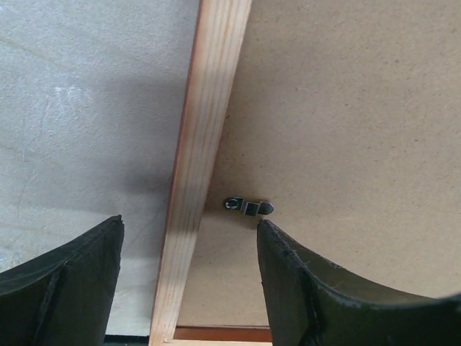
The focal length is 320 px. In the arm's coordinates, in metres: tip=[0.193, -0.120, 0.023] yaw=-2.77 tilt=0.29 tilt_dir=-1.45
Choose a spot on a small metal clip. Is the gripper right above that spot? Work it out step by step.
Small metal clip: at (261, 208)
Where the gripper would land: (190, 224)
Offset right in the image ≈ 0.036 m
Offset up in the image ≈ 0.000 m
Image right, in the arm's axes = (cos(yaw), sin(yaw)) = (cos(-2.77), sin(-2.77)) = (-0.932, -0.363)
Image up, in the arm's axes = (-sin(yaw), cos(yaw)) = (0.363, -0.932)
Move = offset right * image right + offset up * image up = 0.036 * (-0.932, -0.363) + 0.000 * (0.363, -0.932) = (-0.034, -0.013) m
New position = tip + move = (0.193, -0.120) + (-0.034, -0.013) = (0.159, -0.133) m
Length of the move = sqrt((-0.034)^2 + (-0.013)^2) = 0.036 m
Lined up (within 0.02 m)? 0.036 >= 0.02, so no
